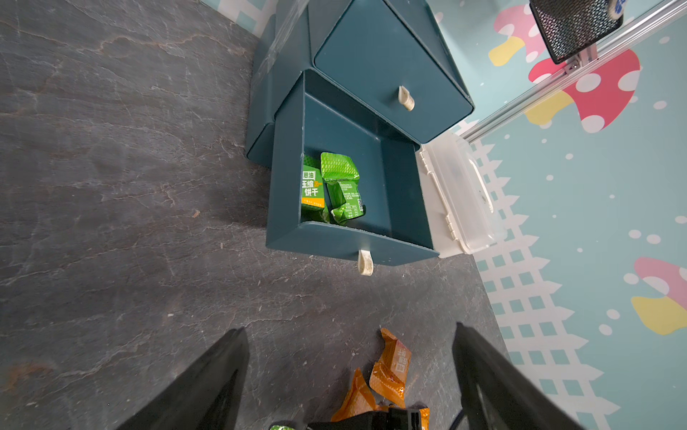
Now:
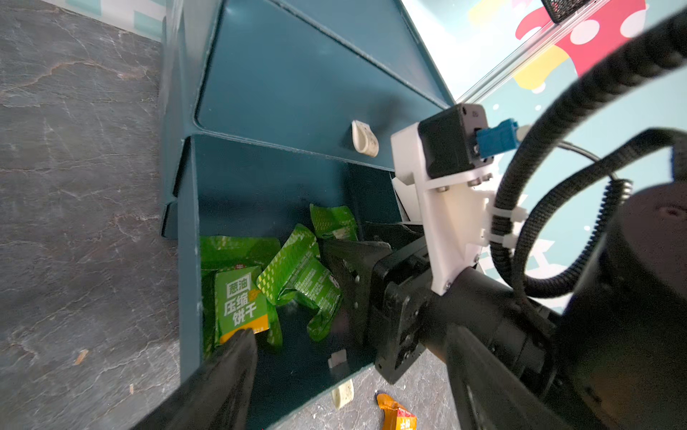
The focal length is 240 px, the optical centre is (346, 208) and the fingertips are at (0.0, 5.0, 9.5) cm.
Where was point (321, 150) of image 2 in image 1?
[373, 105]
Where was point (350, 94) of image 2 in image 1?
[403, 65]
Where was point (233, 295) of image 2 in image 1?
[305, 178]
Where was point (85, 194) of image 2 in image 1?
[205, 118]
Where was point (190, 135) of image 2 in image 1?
[306, 69]
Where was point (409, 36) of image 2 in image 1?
[441, 49]
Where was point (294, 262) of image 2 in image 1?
[342, 174]
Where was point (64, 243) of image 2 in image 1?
[192, 144]
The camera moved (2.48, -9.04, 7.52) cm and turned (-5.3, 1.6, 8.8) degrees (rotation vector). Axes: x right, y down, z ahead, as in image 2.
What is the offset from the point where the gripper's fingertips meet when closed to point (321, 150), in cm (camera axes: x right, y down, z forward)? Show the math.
Match in image 1: (373, 105)
Lens distortion: small
Corrected for the turn = (373, 105) rotated by (5.3, -1.6, -8.8) degrees = (349, 75)
Disparity in y = 75 - 150 = -75 px
Pixels from centre = 75 - 208 = -133 px
Depth = (focal length × move down - pixels from centre × move ahead) / disparity = (240 × (-9.04) - (-133) × 7.52) / (-75) = (-2169.6 - (-1000.16)) / (-75) = -1169.44 / (-75) = 15.6 cm
Right of the camera ≈ -1.6 cm
Down from the camera ≈ -3.5 cm
From the fingertips = (right, down, depth) - fingertips = (-1.6, -3.5, 15.6) - (0.0, 5.0, 9.5) = (-1.6, -8.5, 6.1) cm
Is that point where the fingertips would close? no
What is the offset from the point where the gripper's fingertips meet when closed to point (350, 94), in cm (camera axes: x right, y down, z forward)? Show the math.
Match in image 1: (403, 65)
Lens distortion: small, but non-square pixels can throw off triangulation
Estimated depth ≈ 13.3 cm
Right of the camera ≈ 0.2 cm
Down from the camera ≈ -5.9 cm
From the fingertips = (right, down, depth) - fingertips = (0.2, -5.9, 13.3) - (0.0, 5.0, 9.5) = (0.2, -10.9, 3.8) cm
Is that point where the fingertips would close? no
